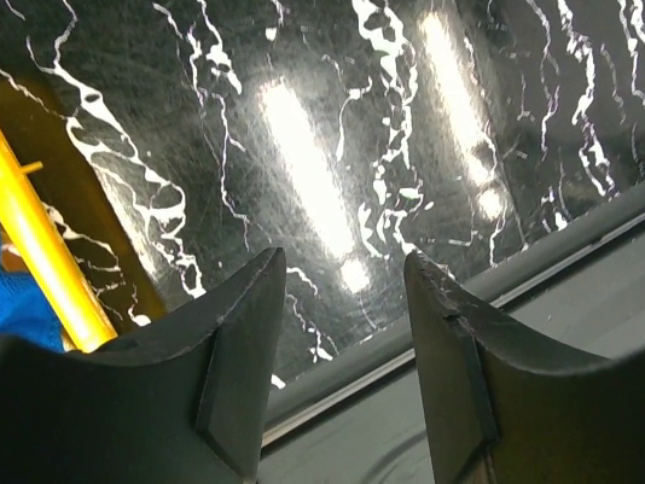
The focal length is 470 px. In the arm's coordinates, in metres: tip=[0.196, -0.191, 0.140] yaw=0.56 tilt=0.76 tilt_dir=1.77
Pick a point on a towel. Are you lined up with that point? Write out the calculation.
Towel: at (4, 302)
Where the gripper would land if lowered straight down: (273, 195)
Gap right in the picture ≈ -0.121 m
Gap up in the picture ≈ -0.034 m
Picture right, in the arm's axes = (cos(yaw), sin(yaw)) = (cos(0.56), sin(0.56)) = (0.847, 0.531)
Picture up, in the arm's axes = (-sin(yaw), cos(yaw)) = (-0.531, 0.847)
Move = gap right × picture right + gap up × picture up = -0.121 × (0.847, 0.531) + (-0.034) × (-0.531, 0.847) = (-0.084, -0.093) m
Goal = tip + move = (0.196, -0.191) + (-0.084, -0.093) = (0.112, -0.284) m
Distance to move = √((-0.084)² + (-0.093)²) = 0.125 m
Lined up (within 0.02 m)? 0.125 ≥ 0.02, so no
